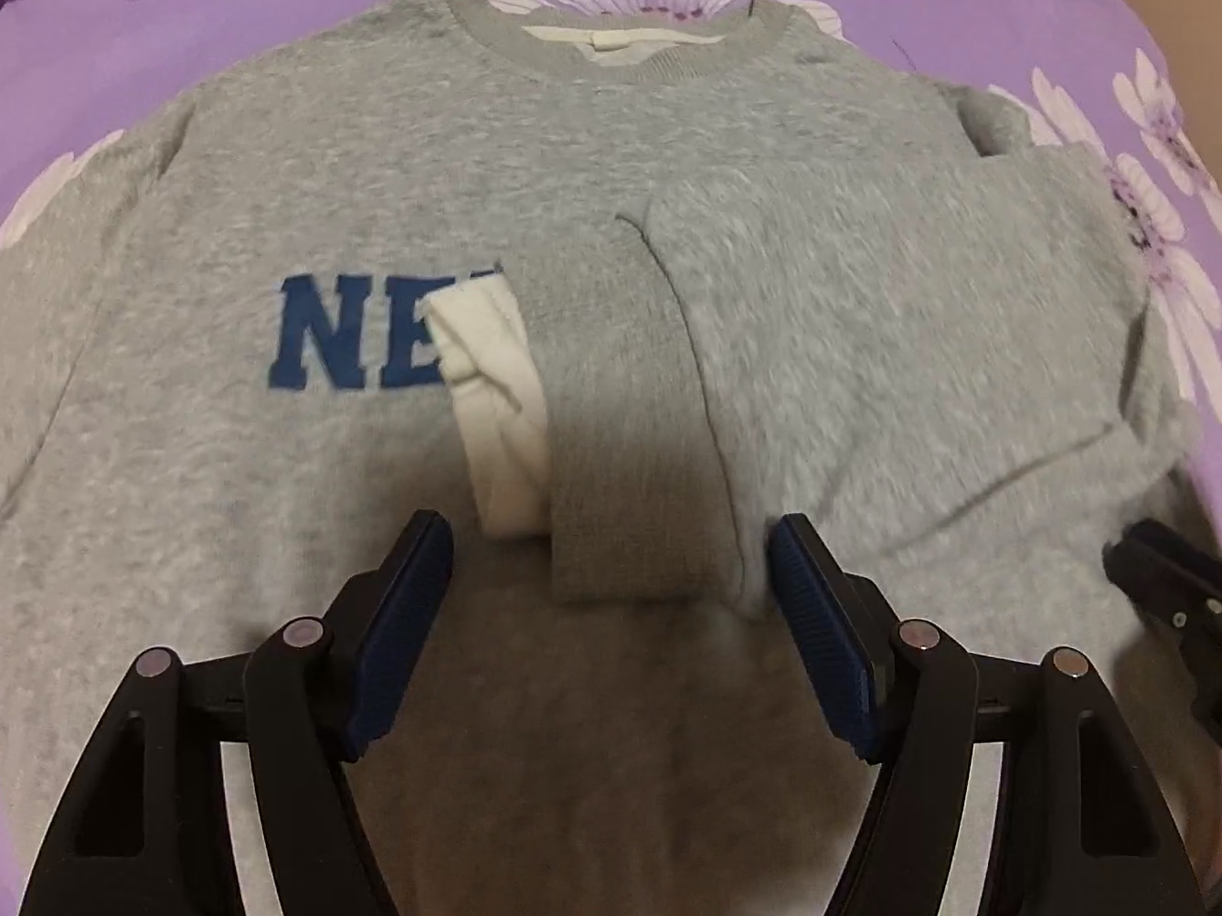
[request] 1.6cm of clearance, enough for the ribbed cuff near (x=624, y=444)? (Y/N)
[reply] N
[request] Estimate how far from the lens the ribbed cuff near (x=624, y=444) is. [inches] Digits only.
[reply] 4.6
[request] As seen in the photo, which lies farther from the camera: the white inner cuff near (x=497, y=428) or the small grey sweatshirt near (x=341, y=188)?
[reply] small grey sweatshirt
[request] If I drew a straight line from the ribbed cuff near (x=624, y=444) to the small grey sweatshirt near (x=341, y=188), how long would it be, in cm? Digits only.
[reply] 12.2
